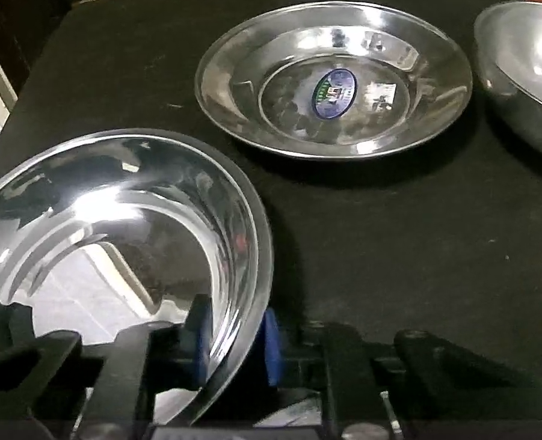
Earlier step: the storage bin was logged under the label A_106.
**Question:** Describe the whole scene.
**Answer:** Several shiny, round silver-colored dishes sit on a dark surface. A large basin is on the left, a shallower dish with an oval sticker is at the top, and part of another is at the right edge. Dark gripper fingers reach in from the bottom.

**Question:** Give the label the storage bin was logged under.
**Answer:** A_106

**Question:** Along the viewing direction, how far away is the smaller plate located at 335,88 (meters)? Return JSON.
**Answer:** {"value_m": 0.261}

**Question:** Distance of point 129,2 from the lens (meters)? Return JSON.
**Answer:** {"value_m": 0.403}

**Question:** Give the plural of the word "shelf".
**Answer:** Shelves

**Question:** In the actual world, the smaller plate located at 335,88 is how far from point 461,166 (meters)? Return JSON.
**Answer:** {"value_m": 0.091}

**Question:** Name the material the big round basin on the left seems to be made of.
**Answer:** Shiny metal, likely stainless steel

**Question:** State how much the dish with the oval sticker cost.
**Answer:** Can't tell from the photo

